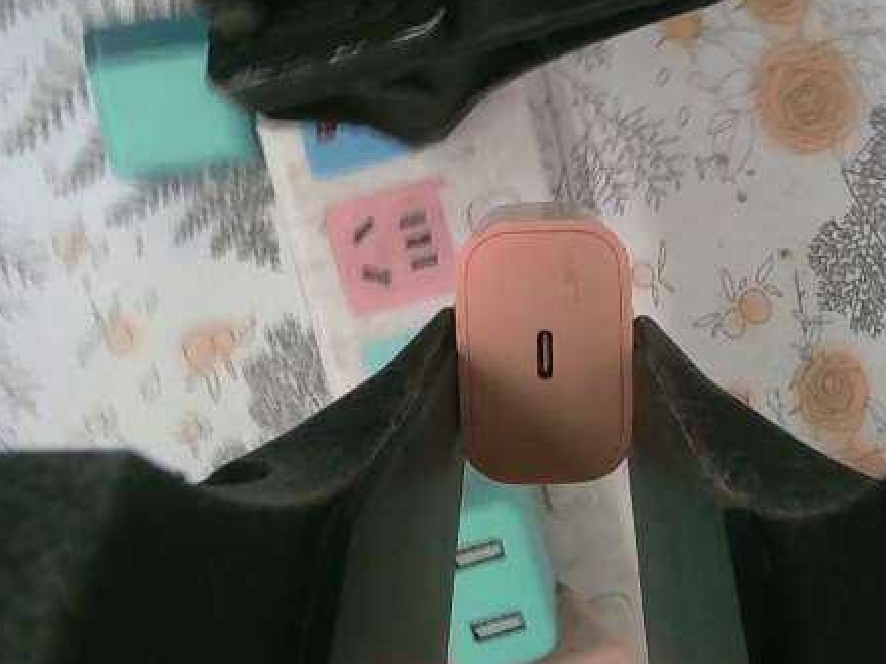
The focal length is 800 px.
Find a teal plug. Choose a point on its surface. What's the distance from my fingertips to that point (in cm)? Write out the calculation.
Where the fingertips would meet: at (547, 331), depth ~ 14.9 cm
Teal plug: at (164, 122), depth ~ 22.7 cm
Forward = object depth - fingertip depth = 22.7 - 14.9 = 7.8 cm
Right of the fingertips ~ -11.1 cm
Down from the fingertips ~ -5.0 cm
Straight-line distance = sqrt(forward**2 + right**2 + down**2) = sqrt(7.8**2 + (-11.1)**2 + (-5.0)**2) = 14.5 cm
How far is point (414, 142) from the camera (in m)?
0.221
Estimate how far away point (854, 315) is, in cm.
28.6
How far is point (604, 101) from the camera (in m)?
0.275
